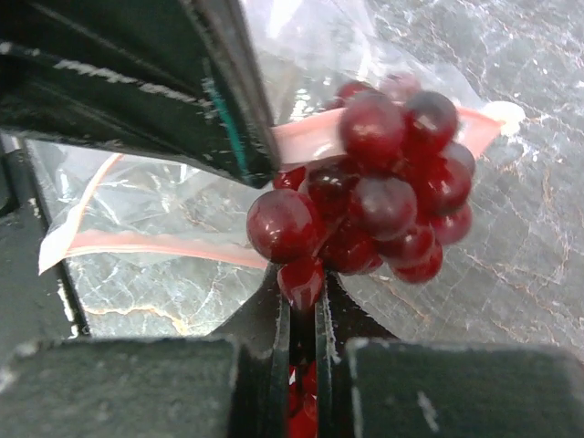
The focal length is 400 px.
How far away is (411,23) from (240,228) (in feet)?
0.711

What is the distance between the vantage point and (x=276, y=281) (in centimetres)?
11.1

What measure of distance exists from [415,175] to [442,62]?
0.711ft

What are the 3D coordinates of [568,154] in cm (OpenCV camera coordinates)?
(18.4, -4.3, 25.3)

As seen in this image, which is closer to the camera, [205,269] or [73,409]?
[73,409]

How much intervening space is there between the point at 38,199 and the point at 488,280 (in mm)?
303

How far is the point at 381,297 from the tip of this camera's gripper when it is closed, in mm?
98

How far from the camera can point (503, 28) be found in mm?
302

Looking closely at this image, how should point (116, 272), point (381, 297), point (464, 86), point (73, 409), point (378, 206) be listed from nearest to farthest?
1. point (73, 409)
2. point (378, 206)
3. point (381, 297)
4. point (116, 272)
5. point (464, 86)

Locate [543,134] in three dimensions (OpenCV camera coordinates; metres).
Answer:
(0.172, -0.058, 0.260)

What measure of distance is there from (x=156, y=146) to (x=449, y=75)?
248 mm

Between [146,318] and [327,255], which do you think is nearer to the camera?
[327,255]

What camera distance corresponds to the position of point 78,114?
0.100 metres

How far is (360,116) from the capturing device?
11.0 cm

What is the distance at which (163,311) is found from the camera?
9.49 inches

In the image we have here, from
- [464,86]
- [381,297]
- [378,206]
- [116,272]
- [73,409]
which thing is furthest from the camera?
[464,86]

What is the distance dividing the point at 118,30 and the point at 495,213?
231 mm

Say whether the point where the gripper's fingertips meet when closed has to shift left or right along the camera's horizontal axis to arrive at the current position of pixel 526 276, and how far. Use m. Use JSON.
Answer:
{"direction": "right", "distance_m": 0.133}

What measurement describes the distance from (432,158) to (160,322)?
0.618ft

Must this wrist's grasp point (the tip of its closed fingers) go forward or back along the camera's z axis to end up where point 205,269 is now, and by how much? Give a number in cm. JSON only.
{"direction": "forward", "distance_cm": 9.9}

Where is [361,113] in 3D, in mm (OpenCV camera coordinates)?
(20, -30, 110)

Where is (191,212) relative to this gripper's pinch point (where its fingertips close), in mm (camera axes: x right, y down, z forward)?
(-72, -22, 115)

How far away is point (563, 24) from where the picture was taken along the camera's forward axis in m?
0.297

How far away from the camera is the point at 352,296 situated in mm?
232

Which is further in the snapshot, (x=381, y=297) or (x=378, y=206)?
(x=381, y=297)

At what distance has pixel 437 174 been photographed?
11.9cm

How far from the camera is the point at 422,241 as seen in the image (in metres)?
0.121
